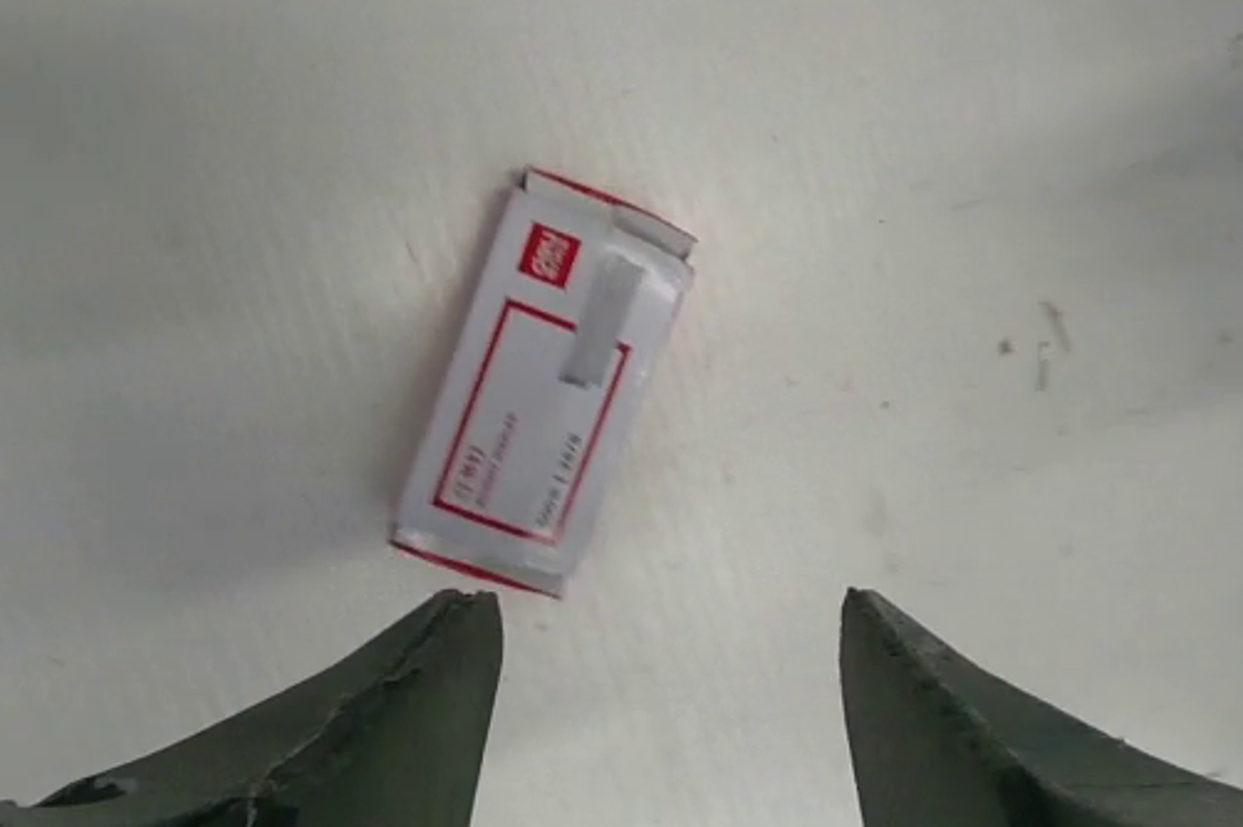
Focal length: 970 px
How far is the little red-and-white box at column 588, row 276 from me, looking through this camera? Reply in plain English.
The camera sees the little red-and-white box at column 588, row 276 at a depth of 18.6 cm.
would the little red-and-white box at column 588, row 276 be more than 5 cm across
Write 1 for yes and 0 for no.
0
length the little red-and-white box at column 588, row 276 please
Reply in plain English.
The longest visible dimension of the little red-and-white box at column 588, row 276 is 8.1 cm.
